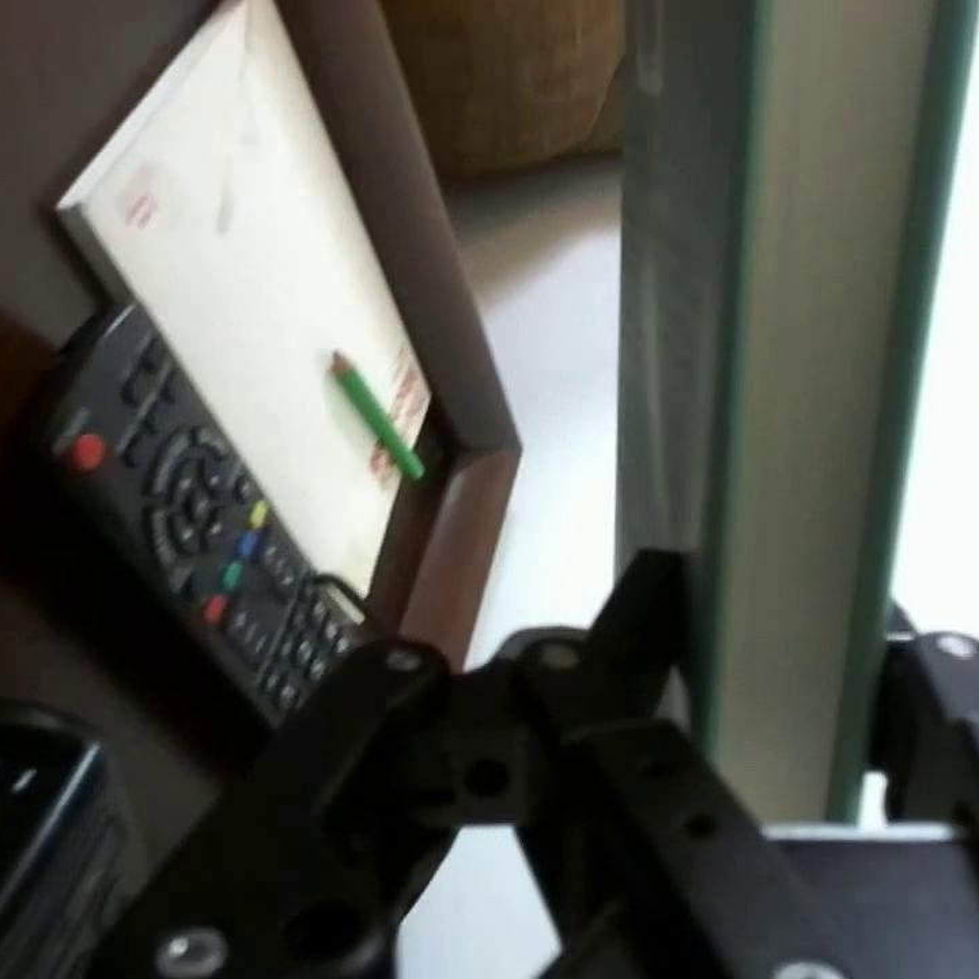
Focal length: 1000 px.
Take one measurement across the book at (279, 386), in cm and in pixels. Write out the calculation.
Real span ≈ 19.3 cm
Endpoints: (156, 82), (362, 592)
Span in pixels = √((362 − 156)² + (592 − 82)²) = 550 px
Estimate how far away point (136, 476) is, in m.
0.240
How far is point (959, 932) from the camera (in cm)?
8.3
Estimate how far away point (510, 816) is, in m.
0.121
